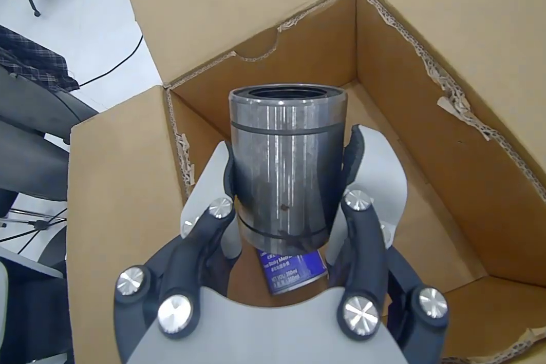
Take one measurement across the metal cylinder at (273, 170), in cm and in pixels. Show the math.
True size ~ 4.6 cm
Endpoints: (234, 170), (341, 170)
Size in the image = 341 - 234 = 107 px
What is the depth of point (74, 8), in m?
1.94
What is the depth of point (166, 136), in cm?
23.1
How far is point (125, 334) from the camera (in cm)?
6.2
